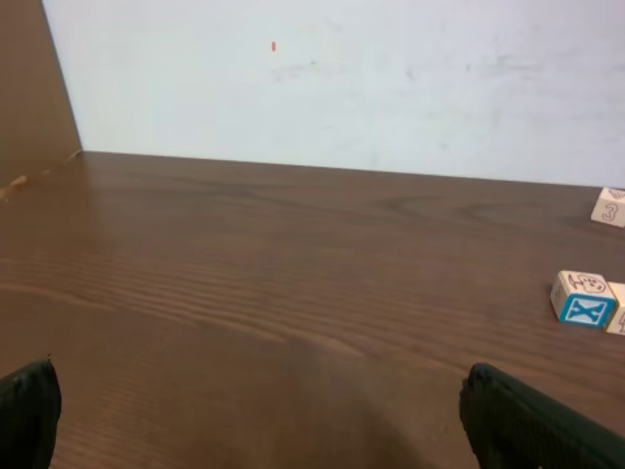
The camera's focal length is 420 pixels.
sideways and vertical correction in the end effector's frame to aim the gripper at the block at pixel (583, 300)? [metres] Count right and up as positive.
0.246, -0.112

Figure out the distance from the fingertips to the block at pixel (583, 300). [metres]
0.332

